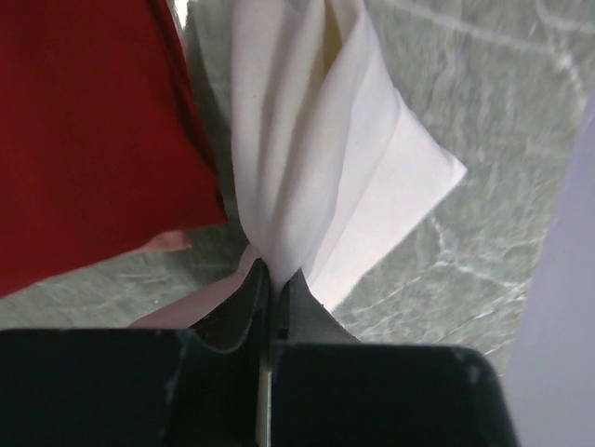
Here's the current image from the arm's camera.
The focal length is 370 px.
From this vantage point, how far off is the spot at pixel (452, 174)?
~333 millimetres
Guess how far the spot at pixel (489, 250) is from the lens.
~416 millimetres
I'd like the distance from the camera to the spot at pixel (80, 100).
~160 millimetres
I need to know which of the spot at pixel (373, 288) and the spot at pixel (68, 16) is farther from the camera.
the spot at pixel (373, 288)
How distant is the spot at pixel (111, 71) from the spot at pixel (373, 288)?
~305 millimetres
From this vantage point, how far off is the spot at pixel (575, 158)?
~382 millimetres
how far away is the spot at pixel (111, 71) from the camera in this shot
~158 millimetres
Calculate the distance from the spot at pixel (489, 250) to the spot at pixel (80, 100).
~417 millimetres
